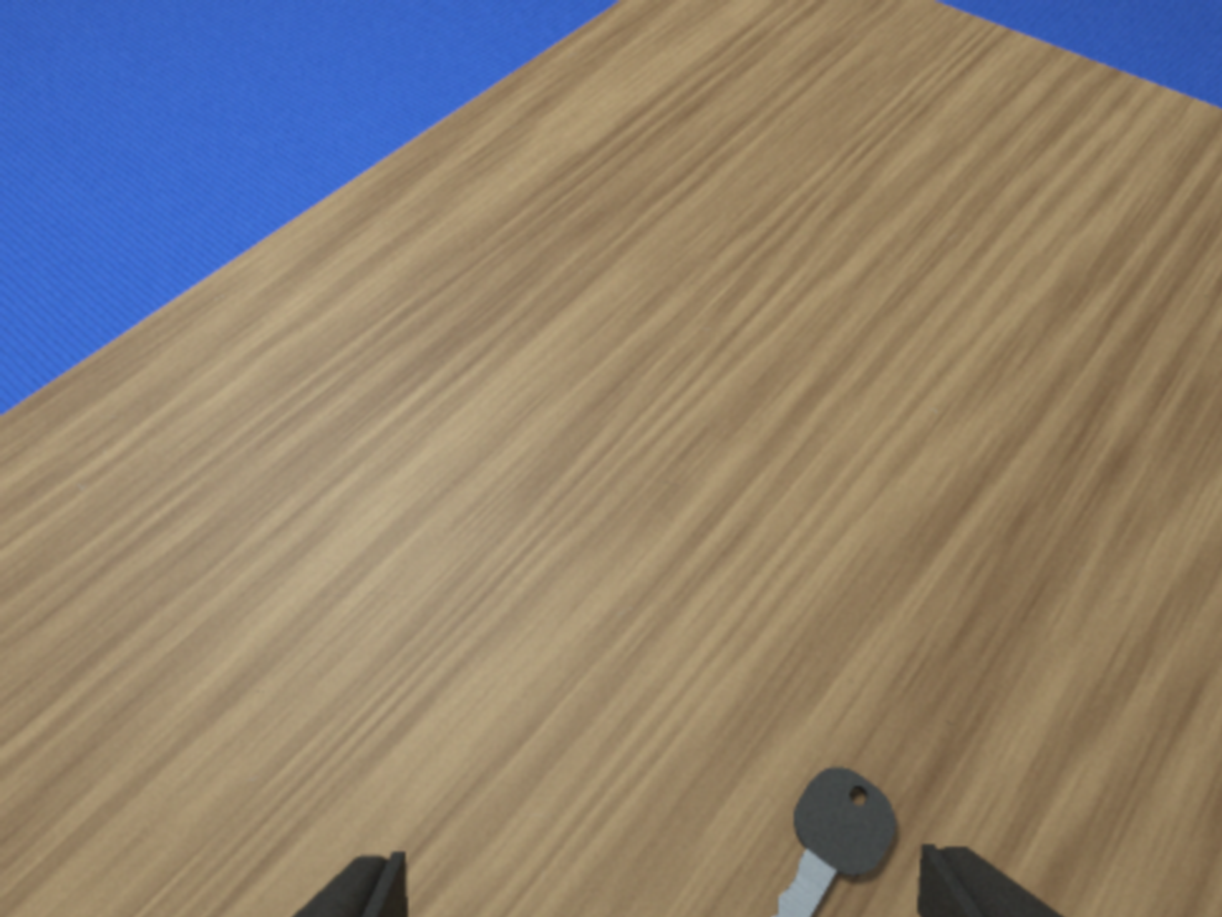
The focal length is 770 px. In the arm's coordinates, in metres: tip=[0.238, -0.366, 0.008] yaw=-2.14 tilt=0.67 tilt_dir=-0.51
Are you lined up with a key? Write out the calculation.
Key: pixel (827, 852)
Going straight down, the gripper lands at: (664, 889)
Gap right in the image ≈ 0.034 m
Gap up in the image ≈ 0.006 m
Image right, in the arm's axes = (cos(yaw), sin(yaw)) = (cos(-2.14), sin(-2.14)) = (-0.539, -0.842)
Image up, in the arm's axes = (-sin(yaw), cos(yaw)) = (0.842, -0.539)
Move = gap right · image right + gap up · image up = 0.034 · (-0.539, -0.842) + 0.006 · (0.842, -0.539) = (-0.013, -0.032) m
Target = tip + move = (0.238, -0.366) + (-0.013, -0.032) = (0.225, -0.398) m
Length of the move = √((-0.013)² + (-0.032)²) = 0.035 m
Lined up (within 0.02 m)? 0.035 ≥ 0.02, so no
